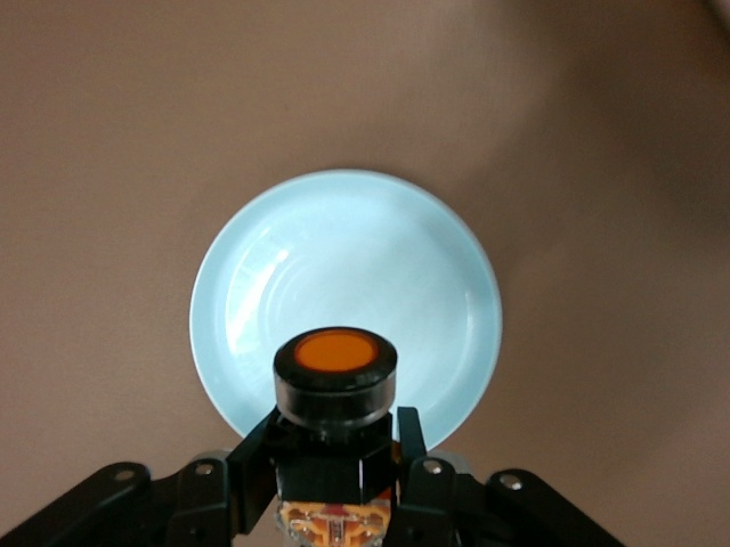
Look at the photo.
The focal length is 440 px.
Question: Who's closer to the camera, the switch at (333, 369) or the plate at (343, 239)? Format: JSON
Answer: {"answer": "switch"}

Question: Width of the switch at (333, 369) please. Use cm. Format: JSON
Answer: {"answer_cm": 3.3}

